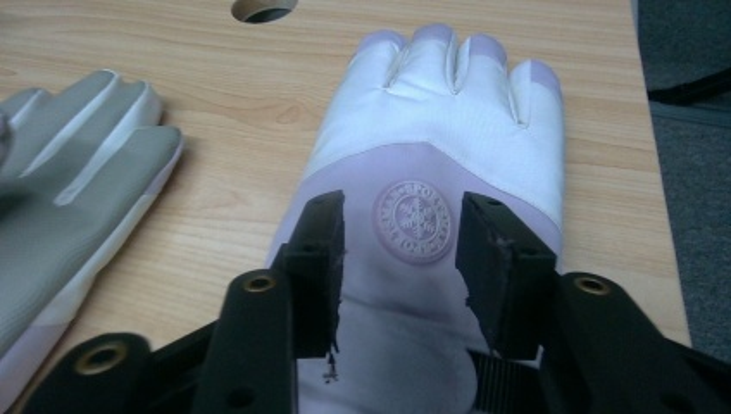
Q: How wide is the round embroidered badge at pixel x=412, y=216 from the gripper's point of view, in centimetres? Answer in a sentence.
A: The estimated width of the round embroidered badge at pixel x=412, y=216 is 2.6cm.
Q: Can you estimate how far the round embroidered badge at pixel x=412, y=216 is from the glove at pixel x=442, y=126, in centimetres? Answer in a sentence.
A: Going straight from the glove at pixel x=442, y=126 to the round embroidered badge at pixel x=412, y=216 covers 4.3cm.
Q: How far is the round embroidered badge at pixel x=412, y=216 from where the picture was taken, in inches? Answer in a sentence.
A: The depth of the round embroidered badge at pixel x=412, y=216 is 5.0in.
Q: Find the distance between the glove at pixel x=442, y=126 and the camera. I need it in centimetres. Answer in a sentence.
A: The glove at pixel x=442, y=126 lies at roughly 14.8cm from the camera.
